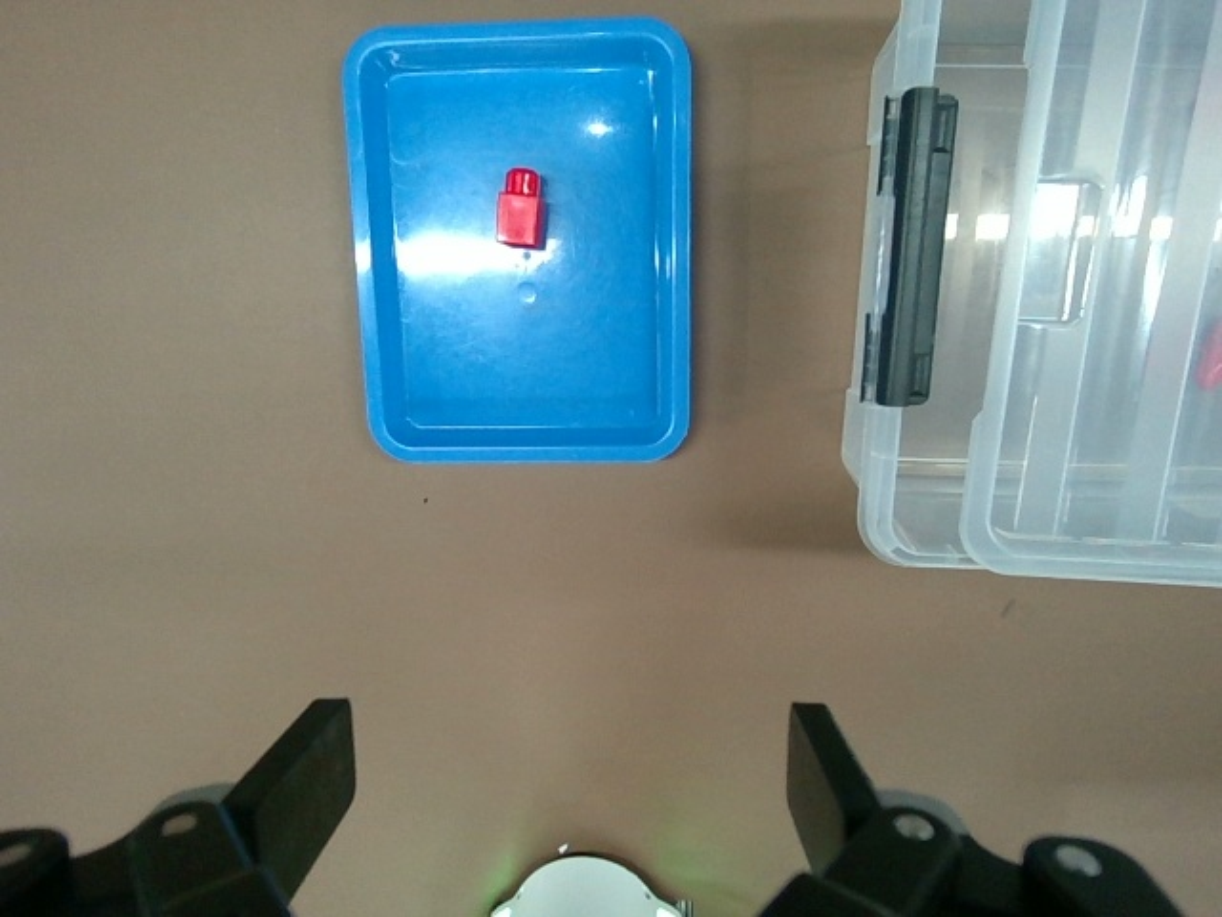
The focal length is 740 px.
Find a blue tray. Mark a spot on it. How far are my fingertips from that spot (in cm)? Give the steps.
Where the fingertips would meet: at (570, 746), depth: about 16.4 cm
Blue tray: at (506, 354), depth: about 62.2 cm
Ahead = object depth - fingertip depth = 62.2 - 16.4 = 45.8 cm
Right of the fingertips: about -8.2 cm
Down from the fingertips: about -15.6 cm
Straight-line distance = sqrt(ahead^2 + right^2 + down^2) = sqrt(45.8^2 + (-8.2)^2 + (-15.6)^2) = 49.1 cm
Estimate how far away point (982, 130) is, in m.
0.567
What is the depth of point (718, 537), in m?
0.647
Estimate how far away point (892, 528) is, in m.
0.462
